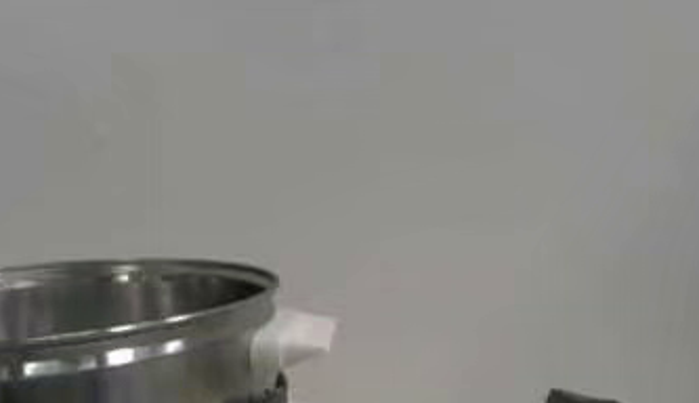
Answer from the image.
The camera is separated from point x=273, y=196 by 72.1 cm.
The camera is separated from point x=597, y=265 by 73.1 cm.
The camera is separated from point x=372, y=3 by 70.3 cm.
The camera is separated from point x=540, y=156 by 71.5 cm.
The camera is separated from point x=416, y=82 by 70.6 cm.
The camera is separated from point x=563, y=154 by 71.8 cm.
